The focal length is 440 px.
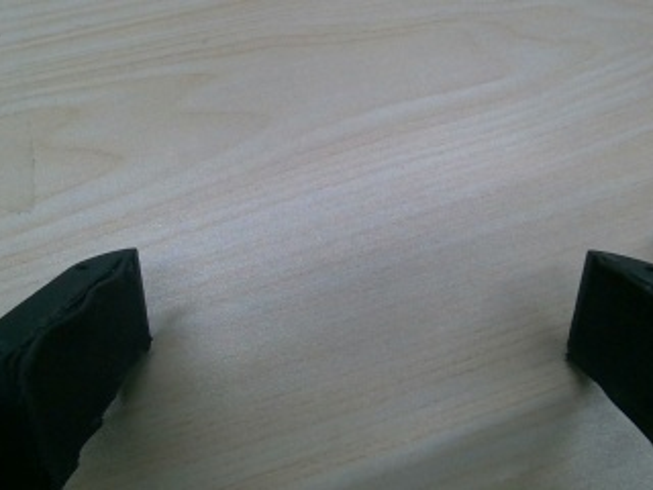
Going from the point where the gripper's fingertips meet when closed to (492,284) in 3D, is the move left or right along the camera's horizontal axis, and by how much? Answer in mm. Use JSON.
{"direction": "right", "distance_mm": 31}

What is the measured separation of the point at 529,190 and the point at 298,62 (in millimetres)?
77

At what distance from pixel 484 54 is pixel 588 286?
0.088 meters

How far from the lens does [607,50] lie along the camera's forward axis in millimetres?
139

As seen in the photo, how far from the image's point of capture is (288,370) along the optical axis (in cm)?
9.4

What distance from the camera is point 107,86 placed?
0.429ft

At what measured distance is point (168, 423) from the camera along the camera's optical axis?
0.089 metres

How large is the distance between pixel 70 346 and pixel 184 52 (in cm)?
10.6

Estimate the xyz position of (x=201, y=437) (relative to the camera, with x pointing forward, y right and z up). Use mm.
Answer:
(88, -25, -39)

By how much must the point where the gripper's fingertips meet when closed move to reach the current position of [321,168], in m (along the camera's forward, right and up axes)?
(0.004, -0.009, 0.028)

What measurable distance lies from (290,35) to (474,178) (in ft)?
0.245

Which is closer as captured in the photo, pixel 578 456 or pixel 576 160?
pixel 578 456

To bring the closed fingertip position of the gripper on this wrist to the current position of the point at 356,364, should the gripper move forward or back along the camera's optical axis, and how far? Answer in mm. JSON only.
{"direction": "back", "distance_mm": 19}

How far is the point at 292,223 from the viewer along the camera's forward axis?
0.360 ft

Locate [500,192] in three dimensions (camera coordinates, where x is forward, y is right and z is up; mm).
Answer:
(114, 45, 13)

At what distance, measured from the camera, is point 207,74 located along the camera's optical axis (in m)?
0.133

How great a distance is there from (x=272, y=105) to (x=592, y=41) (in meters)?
0.103

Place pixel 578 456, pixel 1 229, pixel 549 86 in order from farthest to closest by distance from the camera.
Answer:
pixel 549 86
pixel 1 229
pixel 578 456

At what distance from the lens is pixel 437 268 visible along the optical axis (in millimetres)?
105

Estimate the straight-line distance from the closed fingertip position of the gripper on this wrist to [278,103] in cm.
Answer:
5.5

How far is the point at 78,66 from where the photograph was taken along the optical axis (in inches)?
5.32

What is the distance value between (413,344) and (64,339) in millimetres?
66

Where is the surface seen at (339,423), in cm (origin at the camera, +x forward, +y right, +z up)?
(8.9, 0.3, -3.6)

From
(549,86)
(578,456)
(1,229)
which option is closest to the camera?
(578,456)

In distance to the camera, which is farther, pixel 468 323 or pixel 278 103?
pixel 278 103

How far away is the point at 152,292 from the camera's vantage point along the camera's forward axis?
102 millimetres

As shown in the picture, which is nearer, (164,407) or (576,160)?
(164,407)
